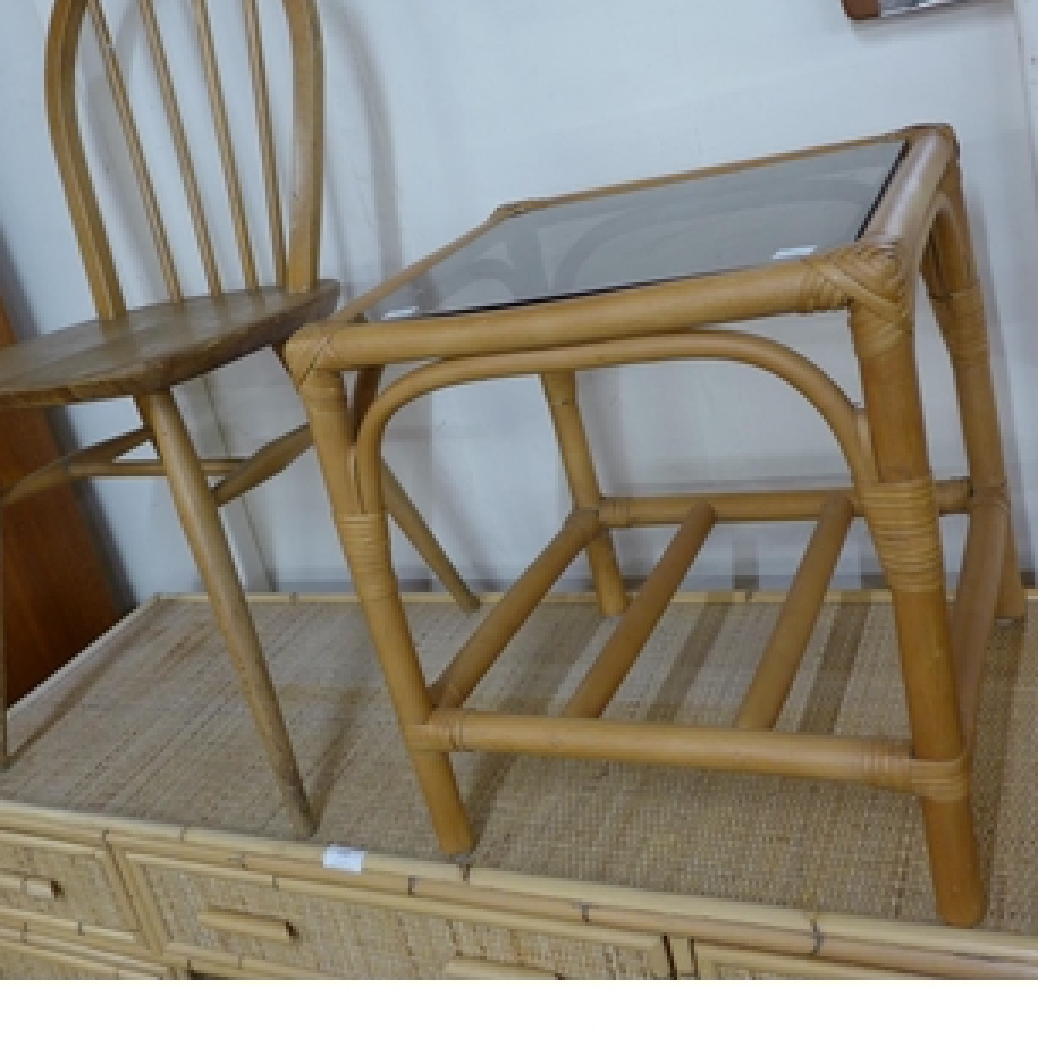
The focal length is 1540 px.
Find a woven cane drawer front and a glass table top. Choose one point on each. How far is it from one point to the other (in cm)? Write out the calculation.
Woven cane drawer front: pixel (372, 937), depth: about 127.3 cm
Glass table top: pixel (658, 236), depth: about 113.5 cm
Difference across the image: about 60.3 cm
Depth difference = 127.3 - 113.5 = 13.8 cm
Total distance = sqrt(difference across the image^2 + depth difference^2) = sqrt(60.3^2 + 13.8^2) = 61.9 cm
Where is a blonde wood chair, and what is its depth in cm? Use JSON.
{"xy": [199, 236], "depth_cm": 157.1}
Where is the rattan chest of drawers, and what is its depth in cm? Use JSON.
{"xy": [580, 838], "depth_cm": 121.0}
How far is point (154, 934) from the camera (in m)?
1.414
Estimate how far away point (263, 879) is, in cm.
130.5
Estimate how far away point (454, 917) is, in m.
1.213
